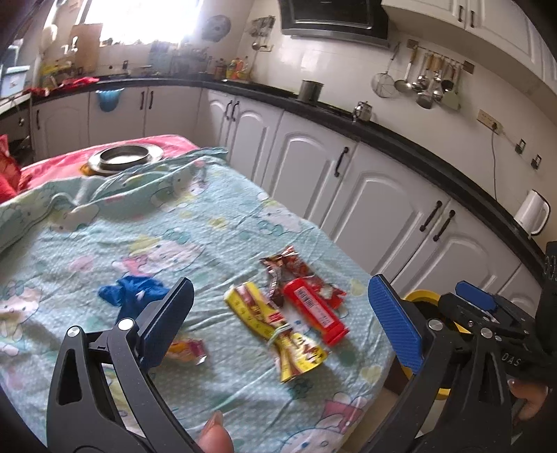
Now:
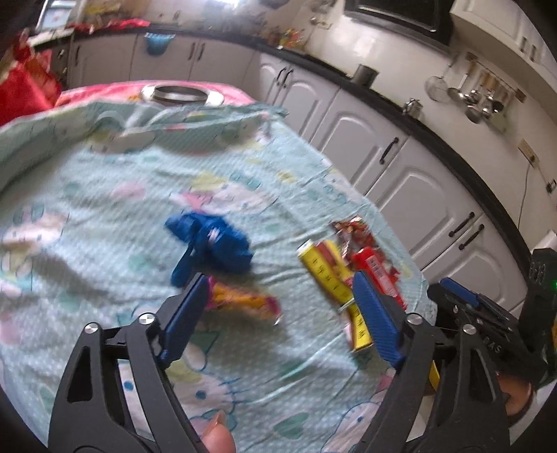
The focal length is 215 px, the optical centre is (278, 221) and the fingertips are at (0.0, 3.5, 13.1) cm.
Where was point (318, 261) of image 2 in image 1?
[239, 303]
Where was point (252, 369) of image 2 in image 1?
[186, 402]
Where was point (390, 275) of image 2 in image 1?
[332, 299]
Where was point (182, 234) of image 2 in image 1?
[112, 300]
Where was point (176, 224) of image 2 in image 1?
[105, 293]
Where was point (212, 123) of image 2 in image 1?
[147, 184]
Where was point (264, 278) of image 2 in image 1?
[191, 325]
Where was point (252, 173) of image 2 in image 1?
[183, 227]
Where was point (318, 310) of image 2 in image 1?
[245, 348]
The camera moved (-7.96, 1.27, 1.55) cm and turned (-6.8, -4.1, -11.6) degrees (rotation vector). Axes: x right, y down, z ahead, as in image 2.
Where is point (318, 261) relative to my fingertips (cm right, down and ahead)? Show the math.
In image 1: (239, 303)
Lens distortion: small
With the camera's turn undone = (239, 303) rotated by (6.8, 4.1, 11.6) degrees = (243, 267)
Parallax in x = 243 - 318 = -75 px
Pixels from centre = 243 - 278 = -35 px
Depth = (focal length · move right - pixels from centre · move ahead) / parallax = (215 · (-7.96) - (-35) · 1.55) / (-75) = (-1711.4 - (-54.25)) / (-75) = -1657.15 / (-75) = 22.1 cm
Right of the camera = (x - centre x) · depth / focal length = (318 - 278) · 22.1 / 215 = 4.1 cm
Down from the camera = (y - centre y) · depth / focal length = (261 - 221) · 22.1 / 215 = 4.1 cm
Offset = (right, down, depth) - fingertips = (4.1, 4.1, 22.1) - (0.0, 3.5, 13.1) = (4.1, 0.6, 9.0) cm
Between the fingers? no
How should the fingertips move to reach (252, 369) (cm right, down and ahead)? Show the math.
In image 1: (186, 402)
Lens distortion: too large to triangulate
Depth by eye ≈ 13.0 cm
Right of the camera ≈ -1.9 cm
Down from the camera ≈ 10.9 cm
Offset = (right, down, depth) - fingertips = (-1.9, 10.9, 13.0) - (0.0, 3.5, 13.1) = (-1.9, 7.4, -0.1) cm
Between the fingers? no
